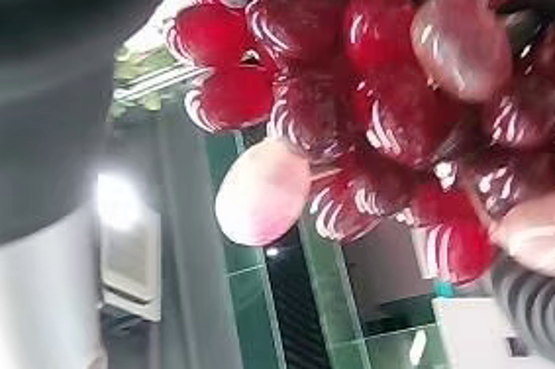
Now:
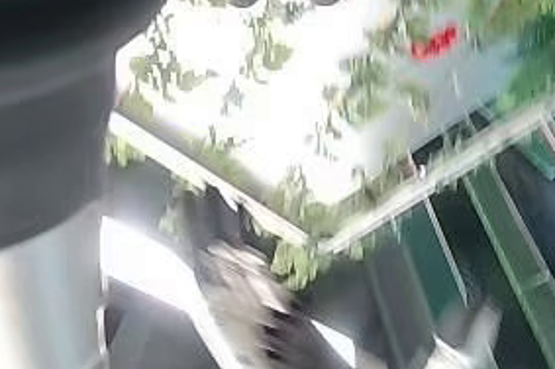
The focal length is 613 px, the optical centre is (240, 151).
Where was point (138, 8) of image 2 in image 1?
on the gripper
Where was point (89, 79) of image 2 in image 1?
on the gripper
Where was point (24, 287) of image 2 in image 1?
on the gripper
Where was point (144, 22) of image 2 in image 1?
on the gripper
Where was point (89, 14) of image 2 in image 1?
on the gripper
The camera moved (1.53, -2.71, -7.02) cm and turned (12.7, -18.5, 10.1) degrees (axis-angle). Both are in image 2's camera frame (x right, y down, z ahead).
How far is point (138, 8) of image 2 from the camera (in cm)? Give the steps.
Match in image 1: it moves with the camera, so can't triangulate
Estimated depth: about 6.6 cm
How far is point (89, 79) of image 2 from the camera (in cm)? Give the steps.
Match in image 1: it moves with the camera, so can't triangulate
Estimated depth: about 6.7 cm
